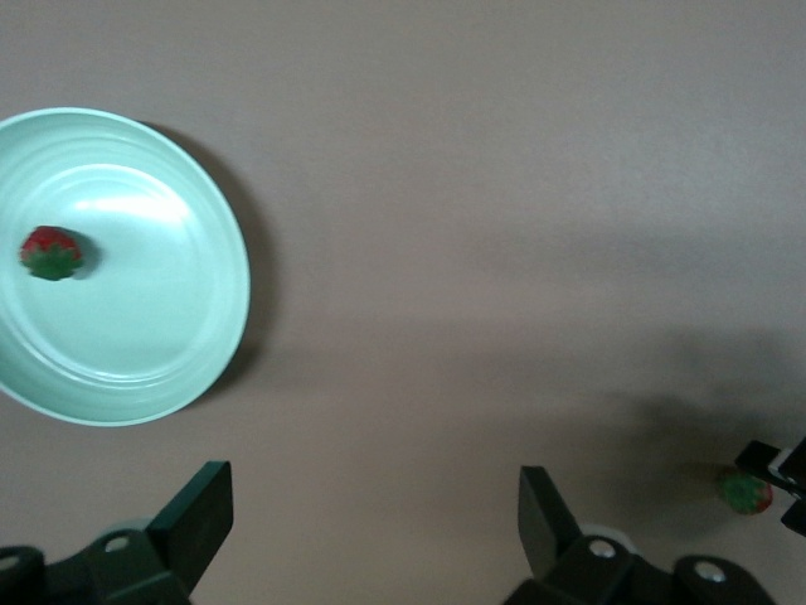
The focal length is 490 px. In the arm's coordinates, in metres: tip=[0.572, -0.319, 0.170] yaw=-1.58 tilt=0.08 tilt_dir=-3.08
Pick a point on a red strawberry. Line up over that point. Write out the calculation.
Red strawberry: at (48, 252)
Where the gripper would land: (390, 354)
Gap right in the image ≈ -0.205 m
Gap up in the image ≈ 0.076 m
Image right, in the arm's axes = (cos(yaw), sin(yaw)) = (cos(-1.58), sin(-1.58)) = (-0.009, -1.000)
Image up, in the arm's axes = (-sin(yaw), cos(yaw)) = (1.000, -0.009)
Move = gap right * image right + gap up * image up = -0.205 * (-0.009, -1.000) + 0.076 * (1.000, -0.009) = (0.078, 0.204) m
Target = tip + move = (0.572, -0.319) + (0.078, 0.204) = (0.650, -0.115) m
Length of the move = sqrt(0.078^2 + 0.204^2) = 0.218 m
Lined up before the move (within 0.02 m)? 0.218 >= 0.02, so no
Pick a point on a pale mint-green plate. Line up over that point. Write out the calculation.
Pale mint-green plate: at (113, 345)
Where the gripper would land: (390, 354)
Gap right in the image ≈ -0.189 m
Gap up in the image ≈ 0.010 m
Image right, in the arm's axes = (cos(yaw), sin(yaw)) = (cos(-1.58), sin(-1.58)) = (-0.009, -1.000)
Image up, in the arm's axes = (-sin(yaw), cos(yaw)) = (1.000, -0.009)
Move = gap right * image right + gap up * image up = -0.189 * (-0.009, -1.000) + 0.010 * (1.000, -0.009) = (0.012, 0.189) m
Target = tip + move = (0.572, -0.319) + (0.012, 0.189) = (0.584, -0.130) m
Length of the move = sqrt(0.012^2 + 0.189^2) = 0.189 m
Lined up before the move (within 0.02 m)? 0.189 >= 0.02, so no
